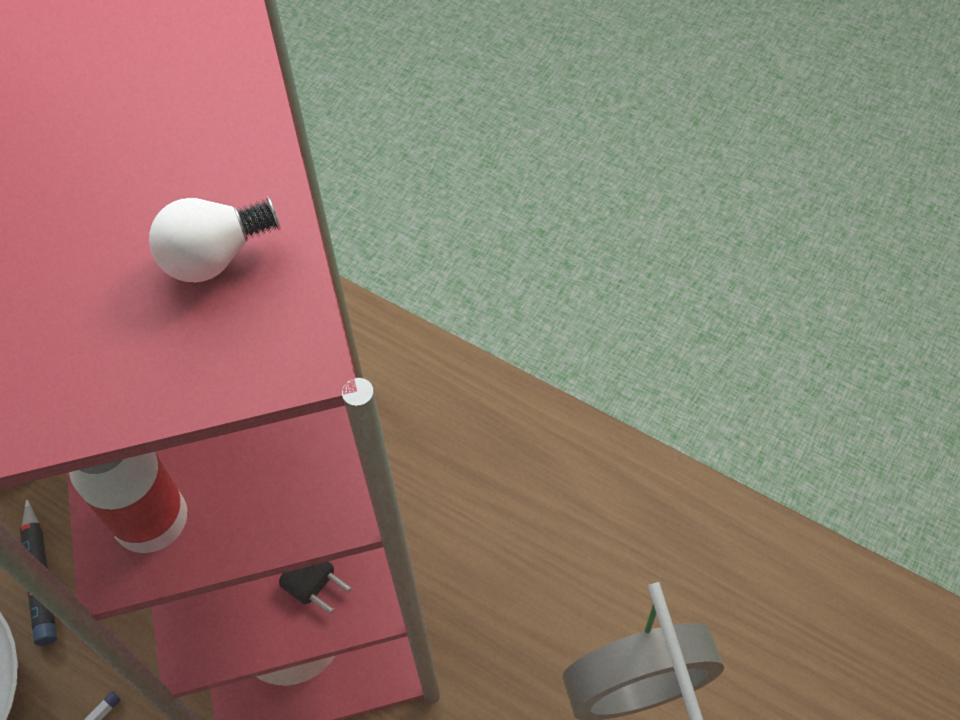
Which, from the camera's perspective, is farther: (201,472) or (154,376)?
(201,472)

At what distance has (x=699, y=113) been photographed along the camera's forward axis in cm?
216.4

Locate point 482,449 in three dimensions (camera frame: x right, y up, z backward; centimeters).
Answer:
(0.2, -8.3, -103.7)

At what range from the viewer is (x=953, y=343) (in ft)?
6.180

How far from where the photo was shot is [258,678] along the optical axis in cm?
92.3

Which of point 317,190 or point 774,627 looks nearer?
point 317,190

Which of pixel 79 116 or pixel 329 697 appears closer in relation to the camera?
pixel 79 116

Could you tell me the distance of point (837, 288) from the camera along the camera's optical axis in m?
1.947

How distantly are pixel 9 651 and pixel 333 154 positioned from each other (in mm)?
1377

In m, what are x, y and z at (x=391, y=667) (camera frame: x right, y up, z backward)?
(-0.073, -0.255, -0.925)

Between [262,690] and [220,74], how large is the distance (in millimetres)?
540

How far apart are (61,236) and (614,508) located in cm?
60.2

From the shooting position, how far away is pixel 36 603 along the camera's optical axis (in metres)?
0.952

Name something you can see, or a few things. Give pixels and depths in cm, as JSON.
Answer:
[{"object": "bulb", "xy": [205, 235], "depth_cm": 48.7}, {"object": "plug", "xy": [311, 583], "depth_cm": 76.9}]

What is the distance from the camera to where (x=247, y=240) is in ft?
1.661

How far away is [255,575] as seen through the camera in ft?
2.034

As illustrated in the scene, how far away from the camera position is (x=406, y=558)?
643 mm

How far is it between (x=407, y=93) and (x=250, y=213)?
1.771 m
